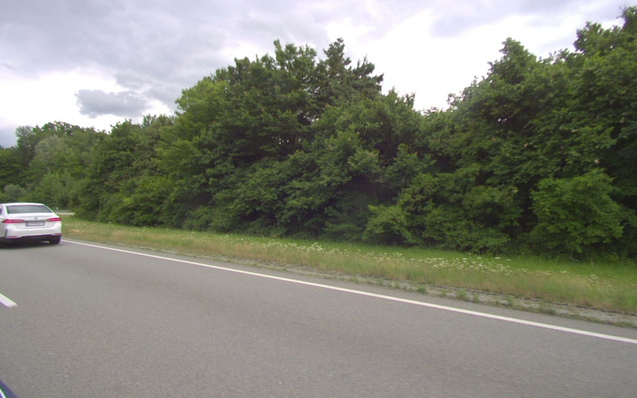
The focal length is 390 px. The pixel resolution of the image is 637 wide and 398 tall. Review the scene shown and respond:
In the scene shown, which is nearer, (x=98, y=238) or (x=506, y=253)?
(x=506, y=253)

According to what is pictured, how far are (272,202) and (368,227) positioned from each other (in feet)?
19.4

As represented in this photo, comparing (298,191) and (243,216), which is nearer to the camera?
(298,191)

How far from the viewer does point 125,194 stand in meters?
37.3

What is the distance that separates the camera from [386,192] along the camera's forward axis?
20.7 metres

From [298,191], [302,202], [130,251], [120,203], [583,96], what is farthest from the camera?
[120,203]

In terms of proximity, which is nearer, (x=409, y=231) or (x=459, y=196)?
(x=459, y=196)

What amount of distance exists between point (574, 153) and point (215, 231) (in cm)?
1897

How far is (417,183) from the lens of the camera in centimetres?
1906

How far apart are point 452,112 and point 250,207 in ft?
39.7

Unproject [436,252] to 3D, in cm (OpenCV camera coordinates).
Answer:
(450, 197, 1502)

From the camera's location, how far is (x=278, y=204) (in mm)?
22332

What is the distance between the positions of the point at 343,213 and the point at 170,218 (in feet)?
55.9

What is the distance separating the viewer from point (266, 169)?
958 inches

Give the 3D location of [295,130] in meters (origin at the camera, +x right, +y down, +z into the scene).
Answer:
(-1.66, -4.78, 27.76)

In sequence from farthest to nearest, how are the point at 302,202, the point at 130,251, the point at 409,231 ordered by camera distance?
the point at 302,202
the point at 409,231
the point at 130,251

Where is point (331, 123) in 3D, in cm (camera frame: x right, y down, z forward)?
(67, -390, 2072)

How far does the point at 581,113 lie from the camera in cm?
1258

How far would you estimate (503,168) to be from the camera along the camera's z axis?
1398cm

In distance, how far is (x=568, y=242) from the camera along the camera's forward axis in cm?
1237

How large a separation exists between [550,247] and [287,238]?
12.6m

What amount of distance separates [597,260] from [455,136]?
695 cm

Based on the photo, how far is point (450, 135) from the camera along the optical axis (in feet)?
57.0
